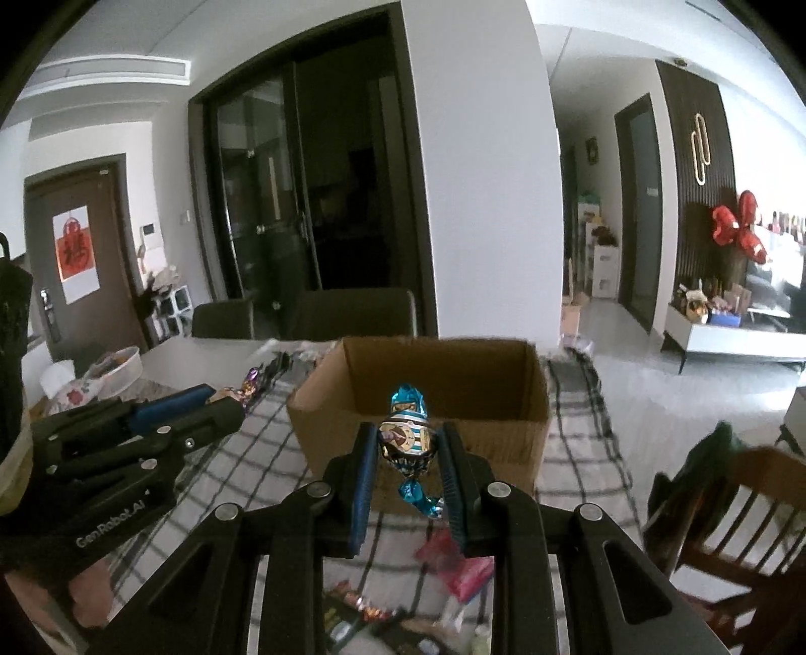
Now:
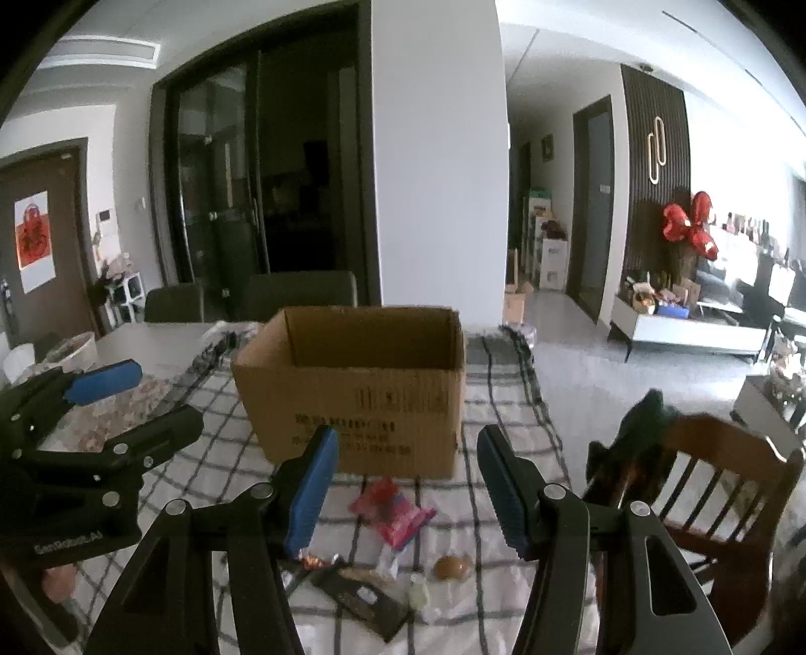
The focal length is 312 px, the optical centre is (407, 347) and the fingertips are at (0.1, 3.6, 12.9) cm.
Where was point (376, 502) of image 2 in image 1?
[443, 550]
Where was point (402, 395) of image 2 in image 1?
[483, 448]
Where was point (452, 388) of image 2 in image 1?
[537, 440]
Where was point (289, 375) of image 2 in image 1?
[353, 419]
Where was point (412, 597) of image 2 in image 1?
[475, 649]
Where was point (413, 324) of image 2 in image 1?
[486, 359]
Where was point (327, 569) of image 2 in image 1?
[388, 621]
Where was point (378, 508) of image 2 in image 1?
[444, 557]
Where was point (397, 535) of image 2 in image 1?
[464, 587]
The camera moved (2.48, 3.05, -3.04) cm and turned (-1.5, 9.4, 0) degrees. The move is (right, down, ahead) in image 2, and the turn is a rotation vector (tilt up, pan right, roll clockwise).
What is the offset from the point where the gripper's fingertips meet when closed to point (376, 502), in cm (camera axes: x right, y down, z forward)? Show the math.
Match in image 1: (443, 550)
Lens distortion: too large to triangulate
Depth ≈ 29.2 cm
Right of the camera ≈ -3.3 cm
Down from the camera ≈ 15.9 cm
Offset = (right, down, depth) − fingertips = (-3.3, 15.9, 29.2) − (0.1, 3.6, 12.9) = (-3.4, 12.3, 16.3) cm
Between the fingers? no
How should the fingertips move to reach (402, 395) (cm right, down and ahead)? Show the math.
Match in image 1: (483, 448)
Lens distortion: too large to triangulate
Depth ≈ 26.8 cm
Right of the camera = (x − centre x) × depth ÷ focal length = (402 − 407) × 26.8 ÷ 312 = -0.4 cm
Down from the camera = (y − centre y) × depth ÷ focal length = (395 − 347) × 26.8 ÷ 312 = 4.1 cm
Offset = (right, down, depth) − fingertips = (-0.4, 4.1, 26.8) − (0.1, 3.6, 12.9) = (-0.5, 0.5, 13.9) cm
Between the fingers? no
